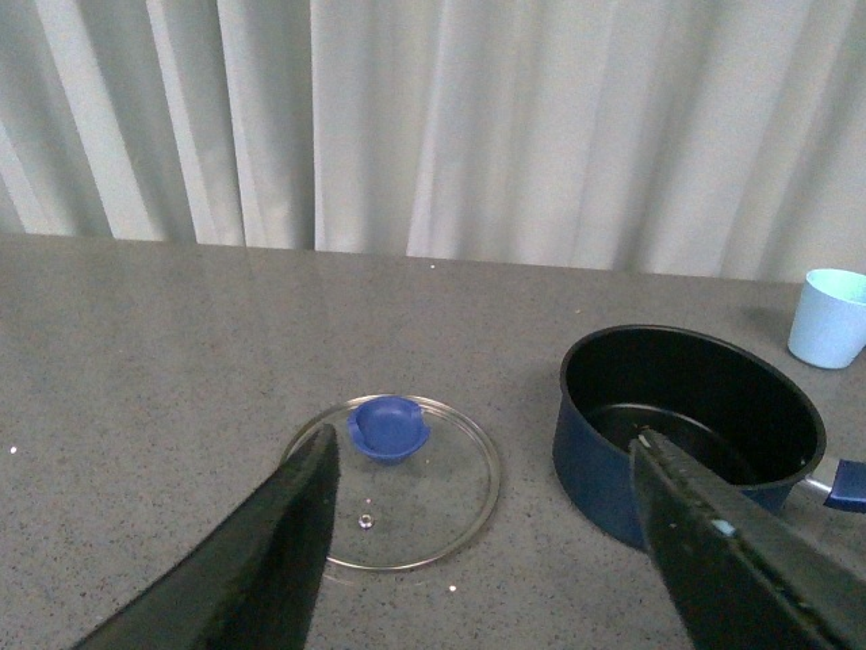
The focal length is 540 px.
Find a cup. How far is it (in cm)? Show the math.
Location: (828, 331)
Edges: (821, 367), (843, 271)
Span in pixels = √((843 - 821)² + (367 - 271)²) = 98 px
True span ≈ 10.4 cm
Depth = focal length × true span / span in pixels = 540 × 10.4 / 98 = 57.3 cm
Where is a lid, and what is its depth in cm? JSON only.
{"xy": [407, 513], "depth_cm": 37.9}
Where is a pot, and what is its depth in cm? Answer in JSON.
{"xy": [686, 385], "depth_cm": 44.7}
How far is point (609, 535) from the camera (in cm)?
36.8
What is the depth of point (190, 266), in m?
0.72
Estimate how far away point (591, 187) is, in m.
0.68
